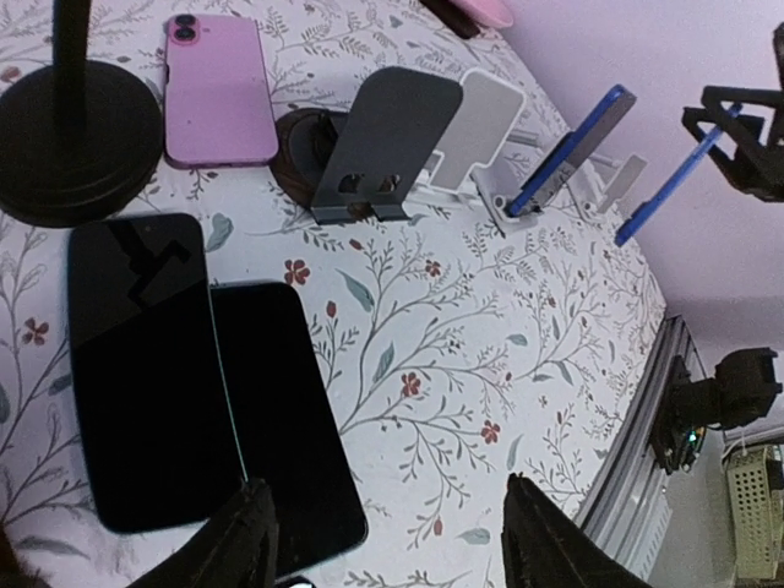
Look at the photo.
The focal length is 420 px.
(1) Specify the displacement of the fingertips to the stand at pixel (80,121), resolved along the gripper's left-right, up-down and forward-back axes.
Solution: 162 millimeters to the left; 94 millimeters up; 125 millimeters forward
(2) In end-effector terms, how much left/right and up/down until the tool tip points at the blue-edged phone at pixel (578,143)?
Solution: 144 millimeters to the right; 65 millimeters up
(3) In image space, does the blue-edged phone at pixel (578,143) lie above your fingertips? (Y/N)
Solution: Y
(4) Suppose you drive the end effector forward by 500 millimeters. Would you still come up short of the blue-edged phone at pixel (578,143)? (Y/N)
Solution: N
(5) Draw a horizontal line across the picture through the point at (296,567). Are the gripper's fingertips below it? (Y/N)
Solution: N
